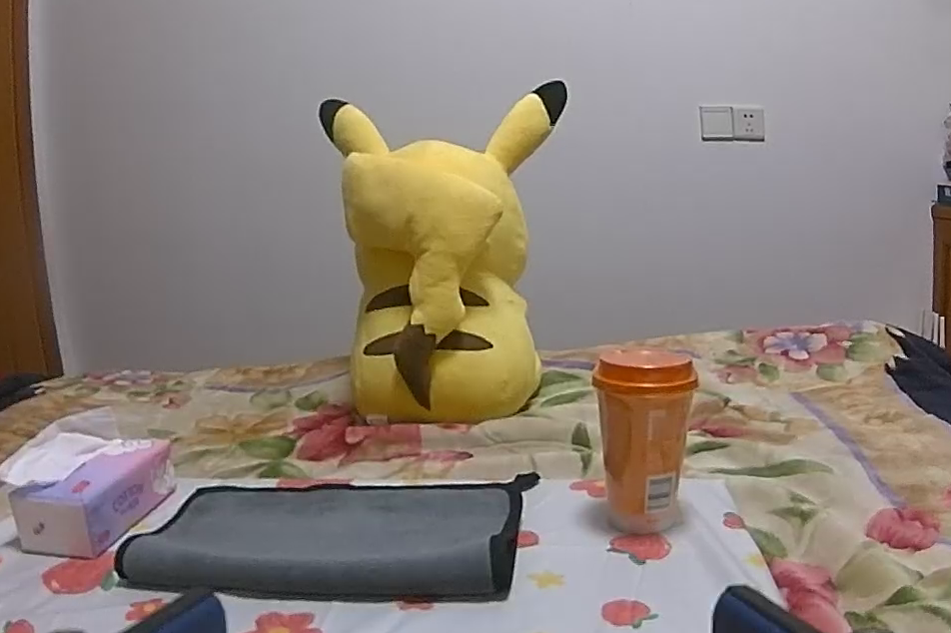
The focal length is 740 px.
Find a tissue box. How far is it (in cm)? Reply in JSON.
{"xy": [78, 515], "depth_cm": 54.3}
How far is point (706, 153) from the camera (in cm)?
172.3
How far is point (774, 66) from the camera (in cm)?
162.9
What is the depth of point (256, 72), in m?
1.747
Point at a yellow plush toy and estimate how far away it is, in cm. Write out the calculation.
Pixel: (445, 348)
Endpoints: (446, 143), (469, 421)
Size in the image = sqrt((469 - 446)^2 + (421 - 143)^2) = 279 px
Real size ≈ 35.3 cm
Distance from the camera = focal length * real size / size in the image = 740 * 35.3 / 279 = 93.6 cm
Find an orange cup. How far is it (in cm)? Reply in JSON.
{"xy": [644, 389], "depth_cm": 52.5}
